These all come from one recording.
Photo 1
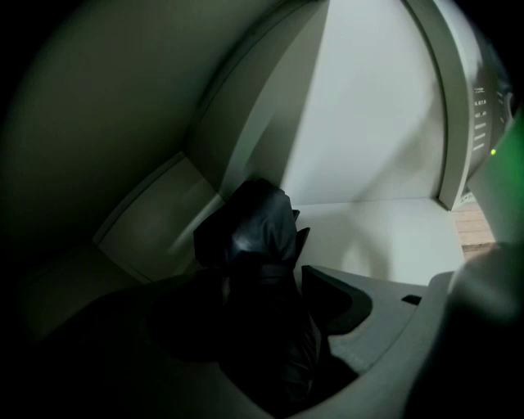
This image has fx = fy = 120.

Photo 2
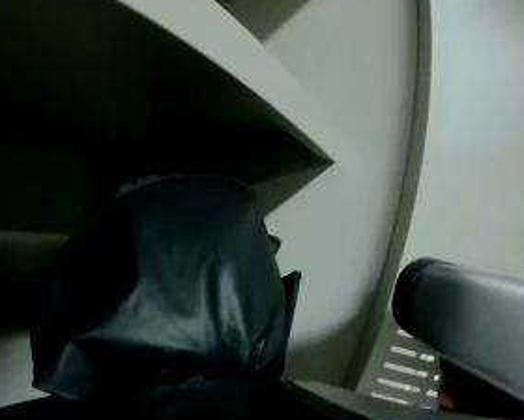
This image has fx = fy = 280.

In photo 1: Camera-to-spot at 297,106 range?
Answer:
I'd estimate 9.5 cm.
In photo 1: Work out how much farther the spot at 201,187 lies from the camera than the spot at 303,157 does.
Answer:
16.2 cm farther.
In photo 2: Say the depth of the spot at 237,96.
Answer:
12.0 cm, roughly.
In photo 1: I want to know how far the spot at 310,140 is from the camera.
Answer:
The depth is 11.5 cm.
